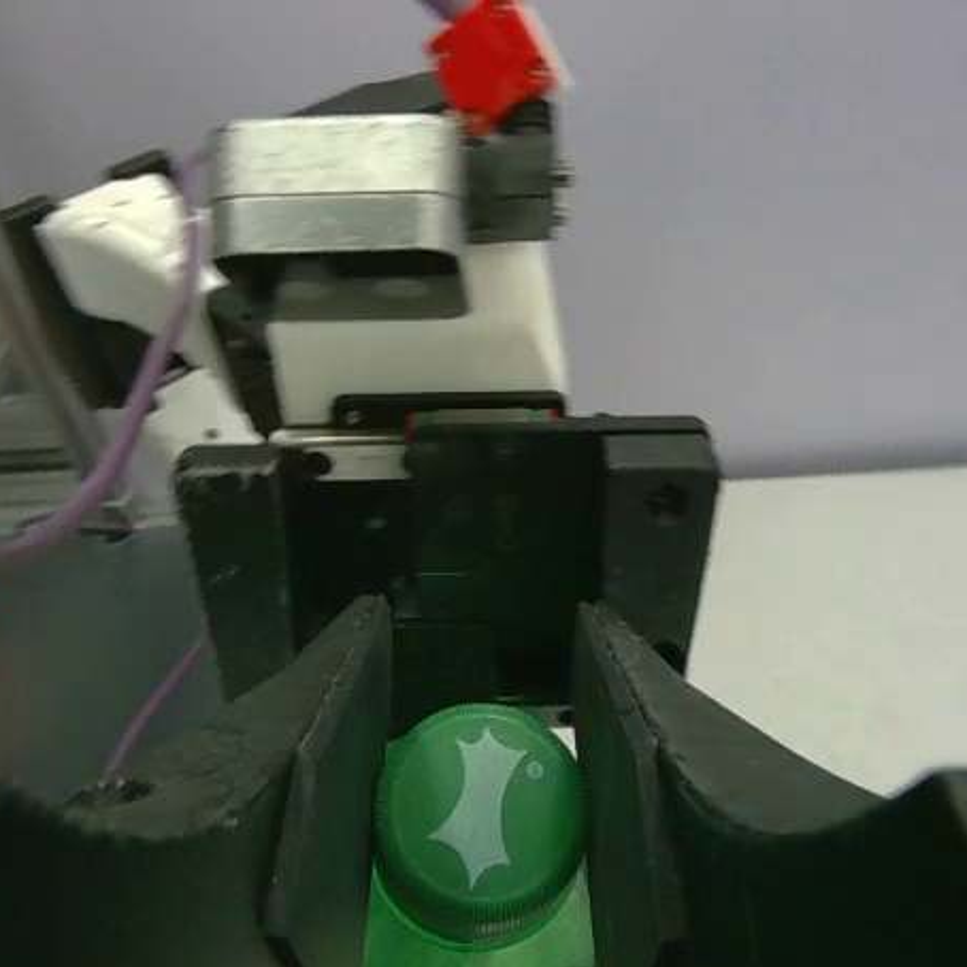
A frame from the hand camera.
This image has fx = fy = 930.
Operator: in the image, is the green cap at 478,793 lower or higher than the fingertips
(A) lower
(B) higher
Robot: A
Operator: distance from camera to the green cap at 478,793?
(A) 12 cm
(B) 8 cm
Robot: A
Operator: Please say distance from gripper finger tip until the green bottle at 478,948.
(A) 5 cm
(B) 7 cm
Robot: A
